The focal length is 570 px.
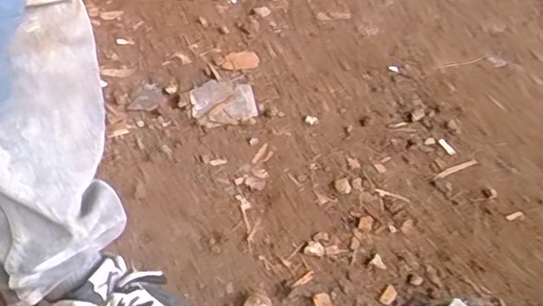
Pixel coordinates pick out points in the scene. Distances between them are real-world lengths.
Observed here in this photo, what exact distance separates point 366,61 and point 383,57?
30 millimetres

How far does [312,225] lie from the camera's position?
0.73 meters

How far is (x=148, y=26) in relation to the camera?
1084 mm

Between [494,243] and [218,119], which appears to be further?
[218,119]

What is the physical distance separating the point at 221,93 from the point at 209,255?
0.33m

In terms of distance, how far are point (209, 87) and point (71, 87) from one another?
1.635ft

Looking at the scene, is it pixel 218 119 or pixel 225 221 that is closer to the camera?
pixel 225 221

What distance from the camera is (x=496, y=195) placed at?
774 mm

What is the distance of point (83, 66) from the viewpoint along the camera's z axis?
0.45 meters

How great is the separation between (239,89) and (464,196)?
1.284 feet

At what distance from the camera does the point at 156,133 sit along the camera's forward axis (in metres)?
0.84

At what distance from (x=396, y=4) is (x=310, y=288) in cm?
71.0

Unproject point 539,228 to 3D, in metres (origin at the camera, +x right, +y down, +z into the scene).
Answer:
(0.348, 0.098, 0.738)

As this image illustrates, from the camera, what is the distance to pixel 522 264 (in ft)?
2.29

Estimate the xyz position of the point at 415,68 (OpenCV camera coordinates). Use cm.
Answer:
(25.1, -14.6, 99.1)

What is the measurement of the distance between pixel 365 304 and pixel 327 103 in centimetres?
37.9

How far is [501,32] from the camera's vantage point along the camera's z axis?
3.518ft

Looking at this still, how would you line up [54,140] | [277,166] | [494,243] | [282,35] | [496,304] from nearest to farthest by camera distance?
[54,140]
[496,304]
[494,243]
[277,166]
[282,35]

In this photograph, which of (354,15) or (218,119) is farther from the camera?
(354,15)

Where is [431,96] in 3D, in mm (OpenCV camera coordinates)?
(264, -93, 936)

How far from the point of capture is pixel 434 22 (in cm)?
110.7

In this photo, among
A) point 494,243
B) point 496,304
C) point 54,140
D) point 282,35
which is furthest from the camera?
point 282,35

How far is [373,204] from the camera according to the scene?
2.483 feet
